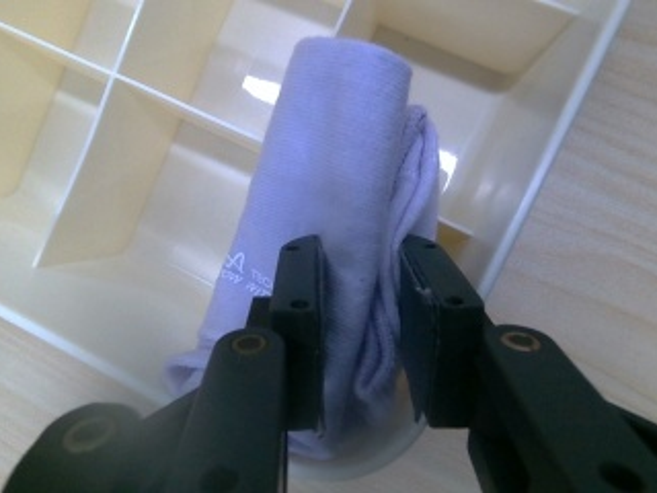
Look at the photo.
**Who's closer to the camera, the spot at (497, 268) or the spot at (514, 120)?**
spot at (497, 268)

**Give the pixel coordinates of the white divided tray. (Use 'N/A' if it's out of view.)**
(37, 163)

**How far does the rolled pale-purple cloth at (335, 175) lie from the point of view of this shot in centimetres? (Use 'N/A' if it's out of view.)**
9.7

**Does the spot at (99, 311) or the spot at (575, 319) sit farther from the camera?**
spot at (575, 319)

